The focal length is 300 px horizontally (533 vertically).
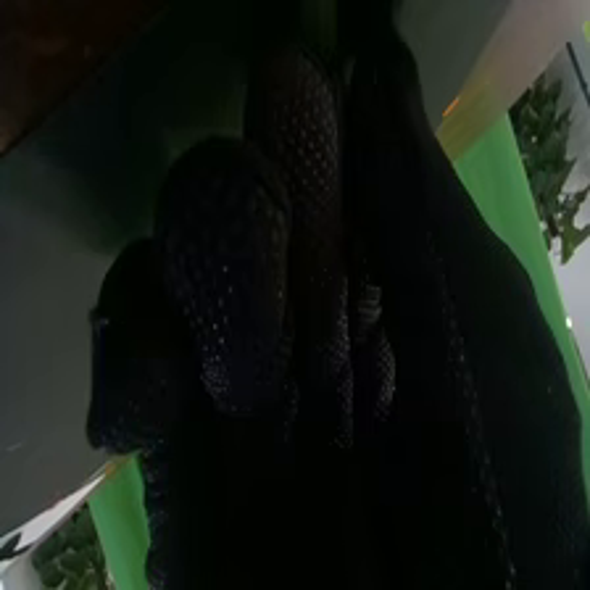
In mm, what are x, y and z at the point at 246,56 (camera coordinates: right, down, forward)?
(-15, -39, 86)

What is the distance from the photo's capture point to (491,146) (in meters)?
1.170

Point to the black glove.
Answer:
(230, 283)

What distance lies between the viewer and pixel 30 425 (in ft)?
0.530

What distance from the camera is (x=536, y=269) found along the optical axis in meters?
1.130

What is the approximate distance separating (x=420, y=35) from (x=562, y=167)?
9.646ft

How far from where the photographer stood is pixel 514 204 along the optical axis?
1153 millimetres

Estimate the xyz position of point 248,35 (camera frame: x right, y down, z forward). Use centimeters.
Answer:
(-1.4, -4.0, 8.2)

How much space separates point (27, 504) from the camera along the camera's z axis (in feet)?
0.823

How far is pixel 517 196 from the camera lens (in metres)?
1.155

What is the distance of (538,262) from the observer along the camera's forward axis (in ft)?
3.716

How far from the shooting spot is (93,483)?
0.374 m
